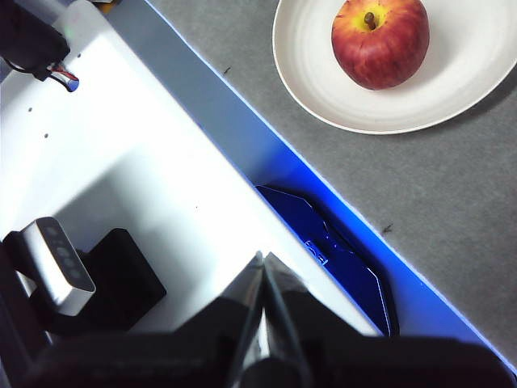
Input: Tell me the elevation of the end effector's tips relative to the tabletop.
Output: I'd estimate 7.0 inches.
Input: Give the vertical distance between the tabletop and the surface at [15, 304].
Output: It's 4.5 inches up.
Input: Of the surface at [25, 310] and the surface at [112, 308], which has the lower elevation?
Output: It's the surface at [112, 308].
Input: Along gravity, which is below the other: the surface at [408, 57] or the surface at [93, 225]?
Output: The surface at [93, 225] is lower.
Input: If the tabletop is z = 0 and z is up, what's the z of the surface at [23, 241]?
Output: It's 3.5 inches up.
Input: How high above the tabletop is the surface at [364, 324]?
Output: It's 0.0 inches up.
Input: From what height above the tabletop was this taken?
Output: The camera is at 12.1 inches.
